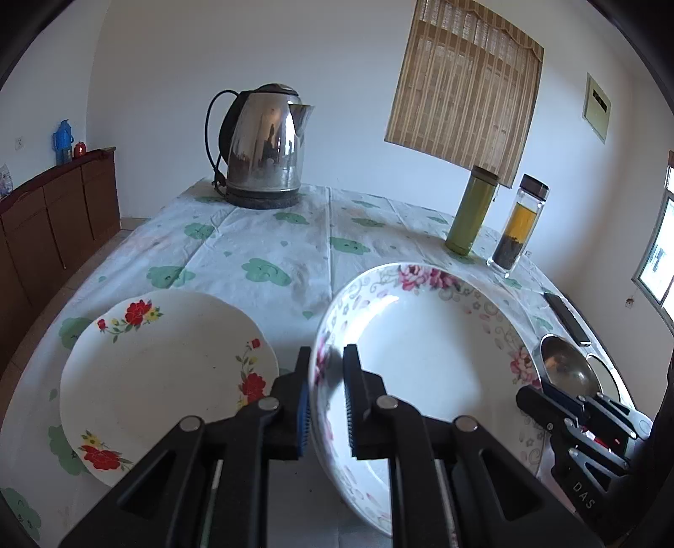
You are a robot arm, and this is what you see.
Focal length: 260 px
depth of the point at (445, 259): 439 mm
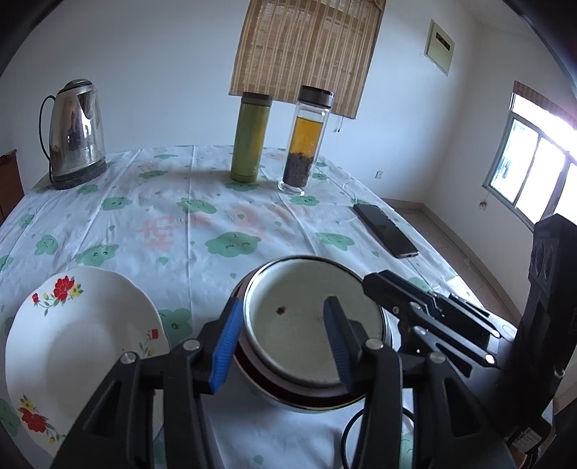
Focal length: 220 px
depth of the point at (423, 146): 2163 mm
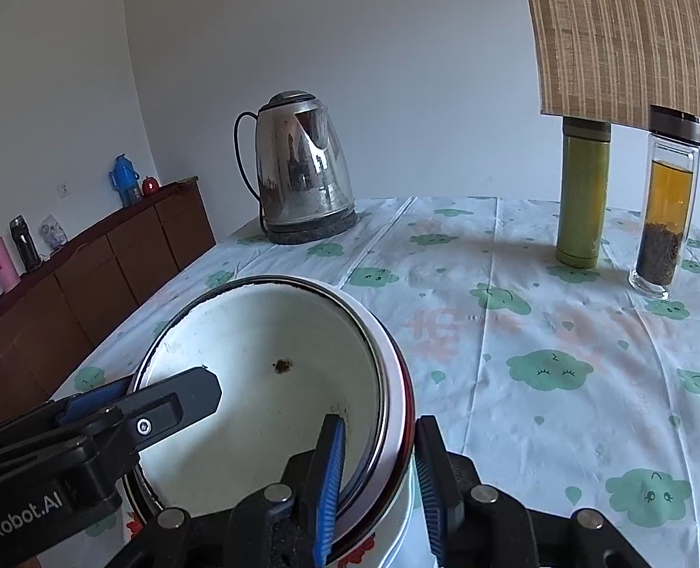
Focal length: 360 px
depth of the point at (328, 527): 71 mm
